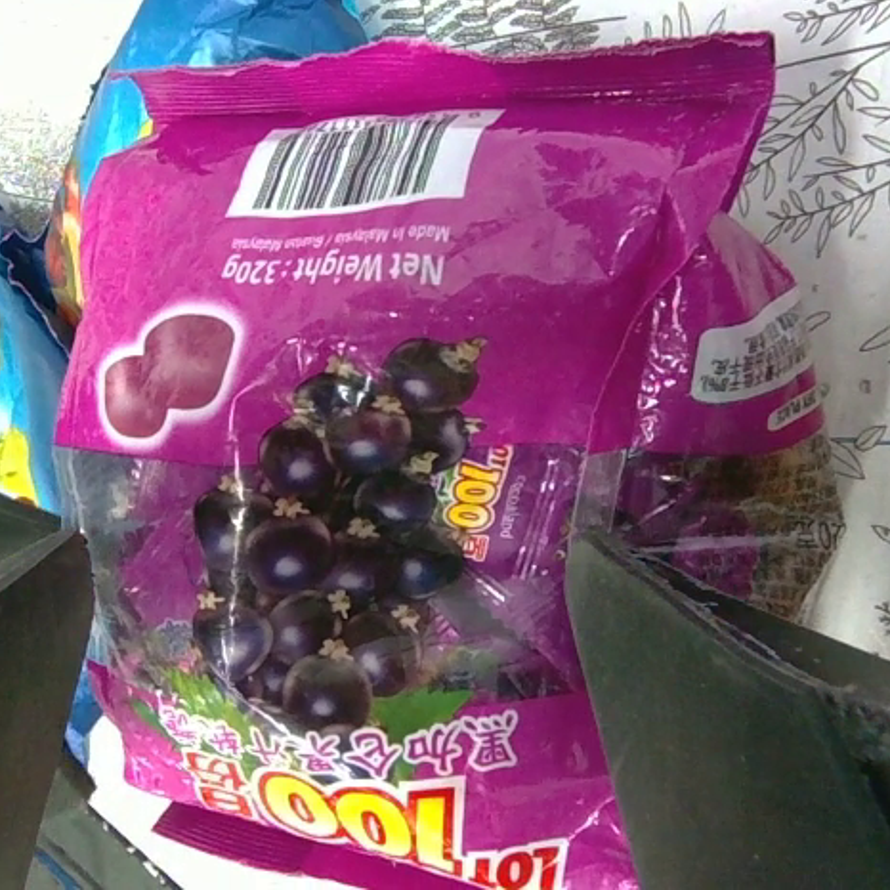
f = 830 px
Still short of the purple bag at 382,258 after the jaws advance 5 centimetres straight ahead?
No

Tell me the sideways offset of the purple bag at 382,258 relative to the end effector. Report lengths in cm. Roughly is fine.
That's 1 centimetre to the right.

